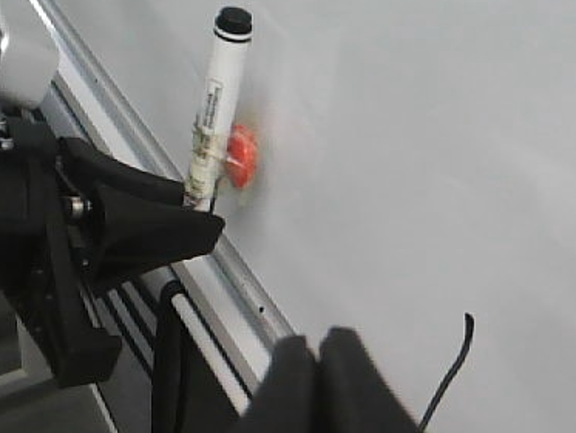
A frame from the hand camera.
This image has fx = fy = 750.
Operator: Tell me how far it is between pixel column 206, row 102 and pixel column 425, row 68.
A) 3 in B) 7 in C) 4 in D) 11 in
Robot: C)
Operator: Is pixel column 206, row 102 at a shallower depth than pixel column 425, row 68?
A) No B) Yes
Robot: A)
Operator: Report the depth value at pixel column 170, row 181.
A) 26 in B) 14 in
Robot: B)
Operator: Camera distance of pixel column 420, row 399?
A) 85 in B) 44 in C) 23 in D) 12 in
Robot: D)
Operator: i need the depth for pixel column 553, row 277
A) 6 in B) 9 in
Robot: B)
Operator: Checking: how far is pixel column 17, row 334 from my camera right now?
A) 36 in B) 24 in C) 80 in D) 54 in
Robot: D)
